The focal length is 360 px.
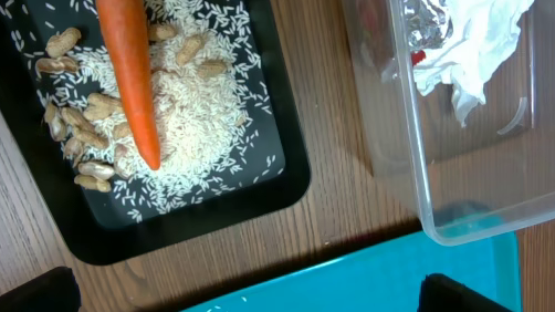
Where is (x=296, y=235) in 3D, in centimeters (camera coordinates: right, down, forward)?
(1.7, 7.2, 33.1)

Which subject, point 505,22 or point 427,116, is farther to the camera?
point 427,116

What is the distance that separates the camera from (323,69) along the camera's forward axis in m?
0.30

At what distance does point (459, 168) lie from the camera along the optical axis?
34.8 cm

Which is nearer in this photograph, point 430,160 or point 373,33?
point 373,33

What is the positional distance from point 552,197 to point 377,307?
0.606 ft

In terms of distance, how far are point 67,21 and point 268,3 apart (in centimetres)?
14.2

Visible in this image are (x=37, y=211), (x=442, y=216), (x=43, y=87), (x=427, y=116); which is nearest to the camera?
(x=43, y=87)

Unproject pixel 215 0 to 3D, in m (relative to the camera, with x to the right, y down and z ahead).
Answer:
(-0.046, -0.114, 0.262)

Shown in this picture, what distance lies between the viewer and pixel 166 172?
0.28 metres

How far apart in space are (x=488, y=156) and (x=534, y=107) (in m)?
0.06

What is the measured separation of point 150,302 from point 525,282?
391 mm

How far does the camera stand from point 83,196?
0.907 feet

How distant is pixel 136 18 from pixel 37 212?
6.97 inches

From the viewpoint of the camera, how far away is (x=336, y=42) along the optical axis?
0.963ft

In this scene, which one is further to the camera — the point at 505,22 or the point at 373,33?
the point at 505,22

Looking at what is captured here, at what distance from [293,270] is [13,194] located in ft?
0.81

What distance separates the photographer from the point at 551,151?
340mm

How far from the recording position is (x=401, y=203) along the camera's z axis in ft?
1.14

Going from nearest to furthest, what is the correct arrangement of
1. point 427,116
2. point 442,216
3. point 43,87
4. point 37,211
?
1. point 43,87
2. point 37,211
3. point 427,116
4. point 442,216

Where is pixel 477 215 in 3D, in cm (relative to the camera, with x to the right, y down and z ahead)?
(13.6, 4.1, 25.5)

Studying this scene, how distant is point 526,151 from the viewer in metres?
0.36

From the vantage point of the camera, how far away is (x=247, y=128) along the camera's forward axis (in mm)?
292
